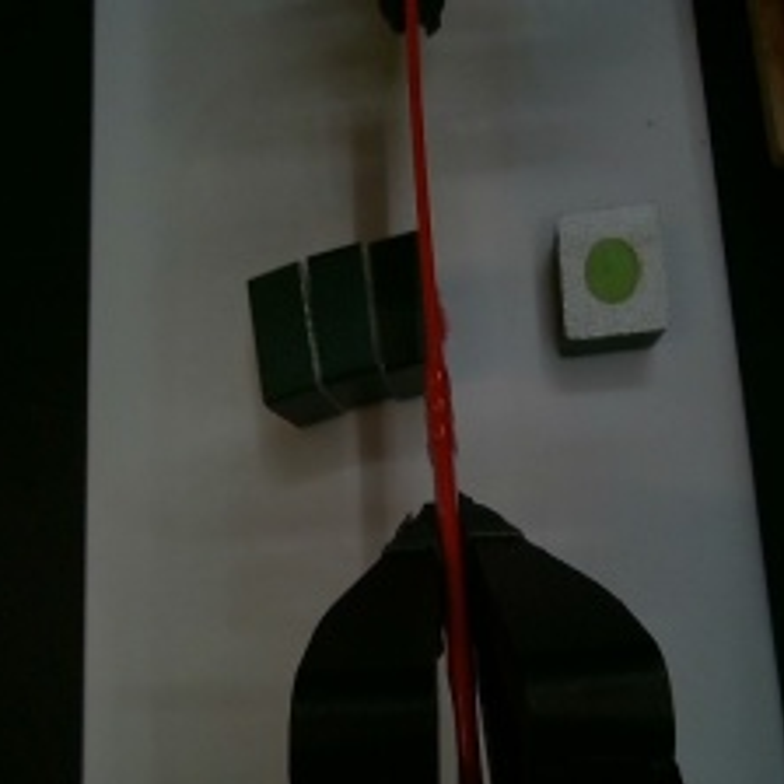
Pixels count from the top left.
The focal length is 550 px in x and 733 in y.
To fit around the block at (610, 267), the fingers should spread 3.8 cm.
